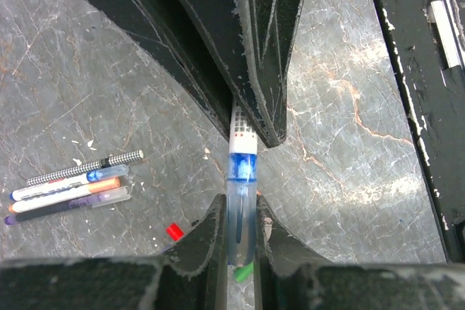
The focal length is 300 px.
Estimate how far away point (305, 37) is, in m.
0.31
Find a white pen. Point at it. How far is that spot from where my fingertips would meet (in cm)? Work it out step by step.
Where the fingertips would meet: pixel (241, 202), depth ≈ 14.9 cm
White pen: pixel (36, 191), depth ≈ 31.3 cm
Forward = object depth - fingertip depth = 31.3 - 14.9 = 16.4 cm
Right of the fingertips ≈ -22.1 cm
Down from the fingertips ≈ 0.9 cm
Total distance = sqrt(forward^2 + right^2 + down^2) = sqrt(16.4^2 + (-22.1)^2 + 0.9^2) = 27.5 cm
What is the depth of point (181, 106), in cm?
31.5
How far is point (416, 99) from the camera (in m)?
0.30
